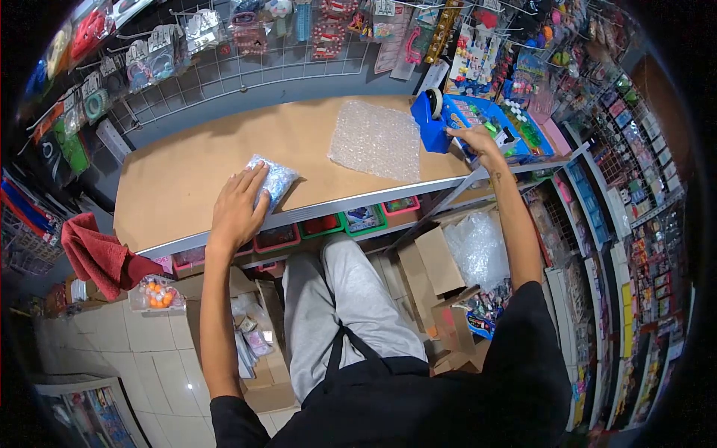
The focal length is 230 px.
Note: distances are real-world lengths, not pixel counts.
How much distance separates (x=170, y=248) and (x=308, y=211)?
298 mm

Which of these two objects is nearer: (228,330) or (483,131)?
(228,330)

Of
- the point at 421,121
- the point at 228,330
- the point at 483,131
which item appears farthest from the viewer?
the point at 421,121

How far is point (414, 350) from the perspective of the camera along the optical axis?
49.3 centimetres

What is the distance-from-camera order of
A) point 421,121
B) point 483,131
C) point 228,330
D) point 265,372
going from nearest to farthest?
point 228,330 < point 483,131 < point 421,121 < point 265,372

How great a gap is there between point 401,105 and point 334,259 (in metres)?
0.46

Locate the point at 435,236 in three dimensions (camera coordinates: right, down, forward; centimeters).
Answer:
(25.6, 2.5, 67.2)

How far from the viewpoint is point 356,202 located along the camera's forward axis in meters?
0.47

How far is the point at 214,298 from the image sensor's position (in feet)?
0.94

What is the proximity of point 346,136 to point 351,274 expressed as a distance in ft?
1.09

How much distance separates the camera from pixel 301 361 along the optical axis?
17.83 inches

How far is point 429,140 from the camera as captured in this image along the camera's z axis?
50.2 centimetres

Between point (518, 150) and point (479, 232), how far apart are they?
29.8cm

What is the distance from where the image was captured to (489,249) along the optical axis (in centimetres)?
59.5

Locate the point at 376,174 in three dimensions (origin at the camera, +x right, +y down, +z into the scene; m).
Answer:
(0.051, -0.110, 0.459)

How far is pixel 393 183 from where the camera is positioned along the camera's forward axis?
1.505ft

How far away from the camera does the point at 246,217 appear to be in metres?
0.33

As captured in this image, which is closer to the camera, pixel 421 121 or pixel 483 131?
pixel 483 131

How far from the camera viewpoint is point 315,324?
1.684 ft

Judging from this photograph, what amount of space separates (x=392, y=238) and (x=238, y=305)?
0.78m

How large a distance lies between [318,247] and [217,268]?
0.39 metres

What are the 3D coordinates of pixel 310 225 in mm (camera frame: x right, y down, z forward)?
(-120, -7, 674)

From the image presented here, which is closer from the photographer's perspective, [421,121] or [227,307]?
[227,307]
